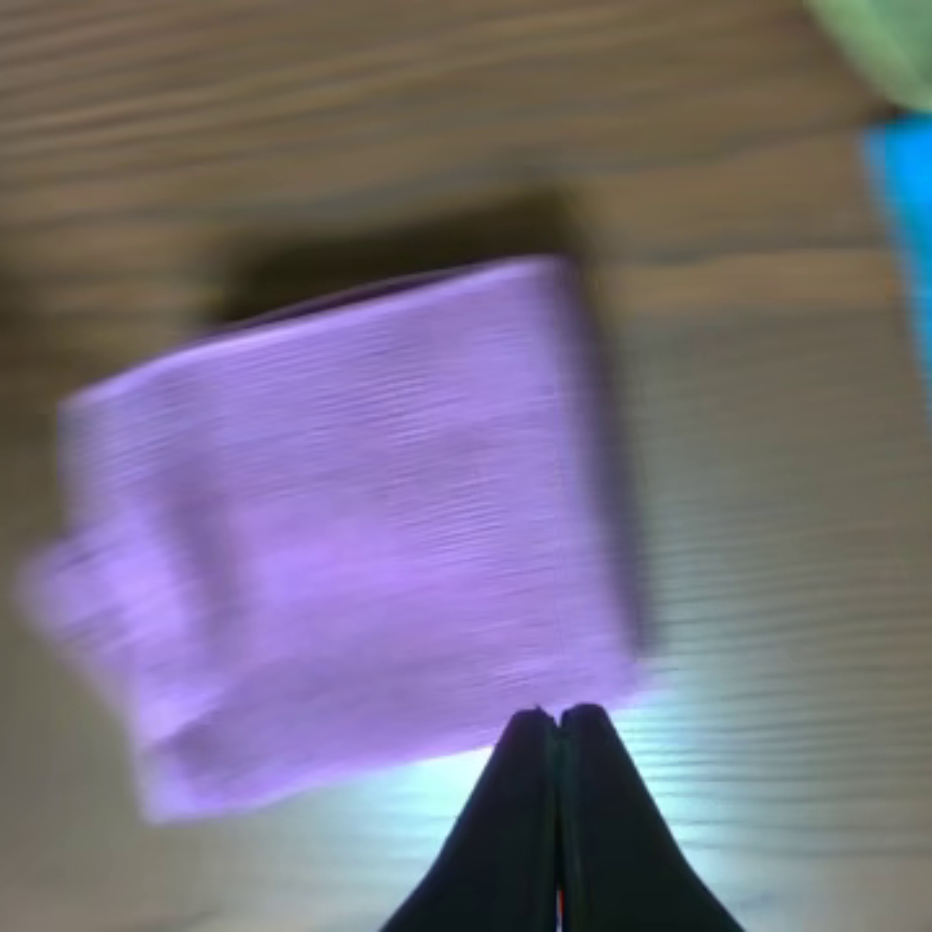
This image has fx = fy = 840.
I'm wondering whether the purple cloth is less wide than 30 cm. Reply YES or NO.

YES

Estimate depth: the purple cloth. Answer in centimetres. A rough figure will do.

around 23 cm

